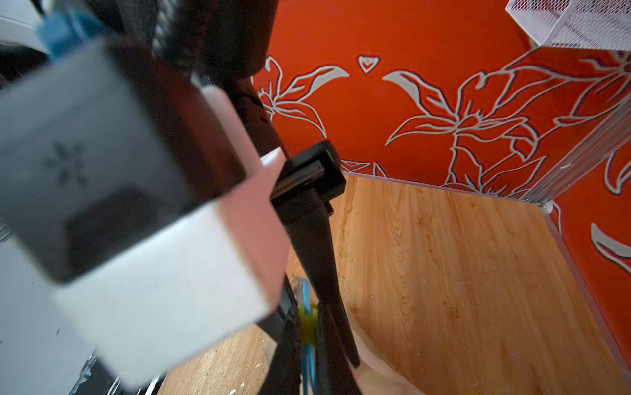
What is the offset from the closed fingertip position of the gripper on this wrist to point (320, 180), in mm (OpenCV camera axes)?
(9, -56, 35)

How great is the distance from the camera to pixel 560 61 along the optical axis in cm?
39.0

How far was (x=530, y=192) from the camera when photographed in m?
0.580

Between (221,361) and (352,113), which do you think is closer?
(221,361)

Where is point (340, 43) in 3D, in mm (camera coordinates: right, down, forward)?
(67, -280, 451)

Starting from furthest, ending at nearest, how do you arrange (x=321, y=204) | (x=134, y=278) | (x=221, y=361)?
(x=221, y=361)
(x=321, y=204)
(x=134, y=278)

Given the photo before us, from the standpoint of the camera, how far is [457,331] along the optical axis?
38.7 cm

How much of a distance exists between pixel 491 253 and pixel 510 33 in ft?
1.287

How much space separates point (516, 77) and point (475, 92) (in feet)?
0.212

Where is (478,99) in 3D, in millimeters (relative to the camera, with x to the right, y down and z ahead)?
(357, -178, 463)

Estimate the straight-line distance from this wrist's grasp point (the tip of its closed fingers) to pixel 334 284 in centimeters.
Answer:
2.6

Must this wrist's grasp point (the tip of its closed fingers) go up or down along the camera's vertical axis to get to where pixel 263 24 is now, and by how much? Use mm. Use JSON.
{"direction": "up", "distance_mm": 127}

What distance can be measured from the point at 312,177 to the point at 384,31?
428 mm

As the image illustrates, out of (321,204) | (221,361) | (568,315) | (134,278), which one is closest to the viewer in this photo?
(134,278)

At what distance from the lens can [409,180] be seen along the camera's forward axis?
65.7 centimetres

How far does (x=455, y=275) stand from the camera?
1.465ft

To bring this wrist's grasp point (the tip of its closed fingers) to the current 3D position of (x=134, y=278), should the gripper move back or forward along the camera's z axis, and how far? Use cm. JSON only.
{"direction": "back", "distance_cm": 6.0}

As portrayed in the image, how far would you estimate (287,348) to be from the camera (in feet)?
0.228

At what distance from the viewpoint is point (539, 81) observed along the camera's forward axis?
0.418 m

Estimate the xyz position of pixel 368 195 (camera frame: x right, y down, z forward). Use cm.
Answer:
(15.8, 1.1, 57.7)

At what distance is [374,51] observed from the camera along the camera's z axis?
0.446 metres

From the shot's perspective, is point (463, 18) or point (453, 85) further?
point (453, 85)

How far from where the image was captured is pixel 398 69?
0.459 metres

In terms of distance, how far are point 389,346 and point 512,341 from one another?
210 mm

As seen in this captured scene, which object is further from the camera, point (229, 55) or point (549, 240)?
point (549, 240)

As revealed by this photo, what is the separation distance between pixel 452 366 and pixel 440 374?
0.084ft

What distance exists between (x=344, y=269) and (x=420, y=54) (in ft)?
1.405
